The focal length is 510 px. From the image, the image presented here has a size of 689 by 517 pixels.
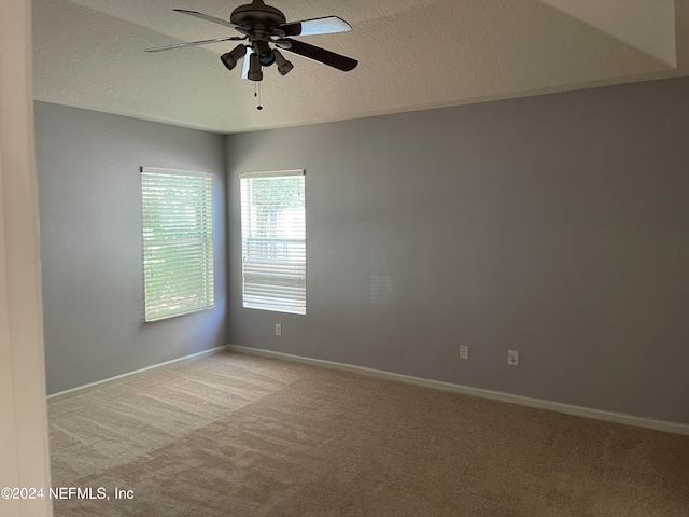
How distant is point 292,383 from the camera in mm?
4727

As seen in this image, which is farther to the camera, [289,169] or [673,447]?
[289,169]

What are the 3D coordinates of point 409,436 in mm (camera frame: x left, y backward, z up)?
(-455, -3586, -1245)

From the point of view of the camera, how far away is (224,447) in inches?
135

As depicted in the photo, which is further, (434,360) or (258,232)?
(258,232)

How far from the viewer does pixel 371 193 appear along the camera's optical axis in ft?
15.7

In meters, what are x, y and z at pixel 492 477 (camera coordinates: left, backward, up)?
(-0.88, -3.03, -1.30)

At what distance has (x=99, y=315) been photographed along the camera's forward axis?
4.52 m

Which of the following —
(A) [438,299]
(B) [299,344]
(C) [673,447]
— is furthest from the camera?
(B) [299,344]

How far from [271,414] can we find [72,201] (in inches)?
94.5

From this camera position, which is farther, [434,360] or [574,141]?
[434,360]

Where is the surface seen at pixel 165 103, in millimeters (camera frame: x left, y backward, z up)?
(1557, -4457, 1342)

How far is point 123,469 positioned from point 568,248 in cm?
344

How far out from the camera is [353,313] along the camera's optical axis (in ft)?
16.4

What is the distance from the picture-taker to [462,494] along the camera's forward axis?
285 centimetres

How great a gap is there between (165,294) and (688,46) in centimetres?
462

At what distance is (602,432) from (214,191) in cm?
428

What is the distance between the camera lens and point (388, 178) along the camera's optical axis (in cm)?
469

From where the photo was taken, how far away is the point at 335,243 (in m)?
5.07

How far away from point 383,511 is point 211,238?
368 cm

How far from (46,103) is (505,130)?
364cm

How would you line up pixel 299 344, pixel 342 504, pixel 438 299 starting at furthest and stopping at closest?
pixel 299 344, pixel 438 299, pixel 342 504

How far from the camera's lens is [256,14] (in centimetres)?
213
